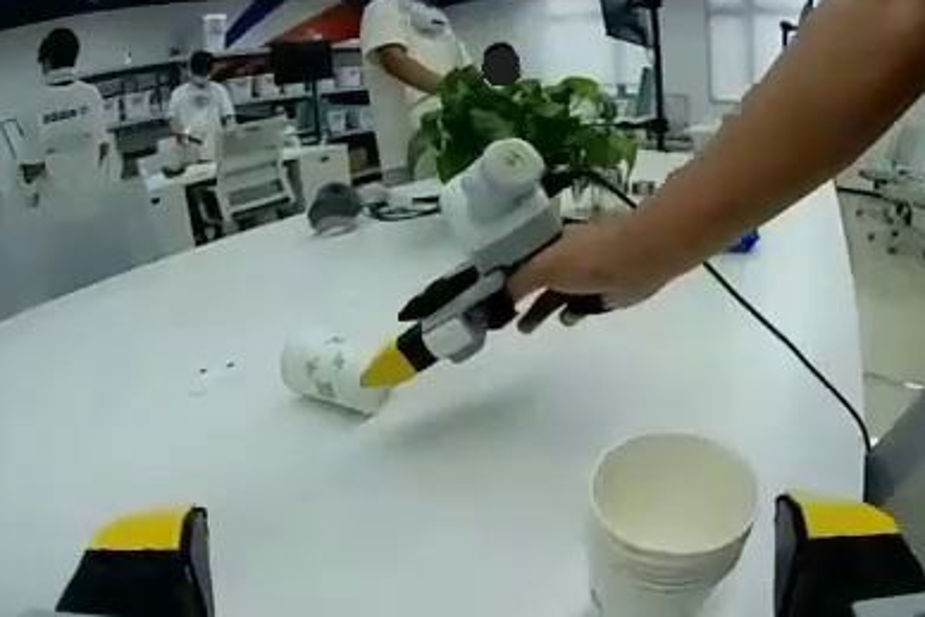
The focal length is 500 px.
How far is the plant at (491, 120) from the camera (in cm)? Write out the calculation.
Real size ≈ 33.0 cm
Edge pixels: (421, 125), (614, 114)
Size in pixels = sqrt((614 - 421)^2 + (125 - 114)^2) = 193 px
Distance from the camera = focal length * real size / size in pixels = 500 * 33.0 / 193 = 85.5 cm
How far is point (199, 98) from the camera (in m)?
3.369
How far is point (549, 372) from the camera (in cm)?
48.2
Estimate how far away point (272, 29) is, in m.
5.441
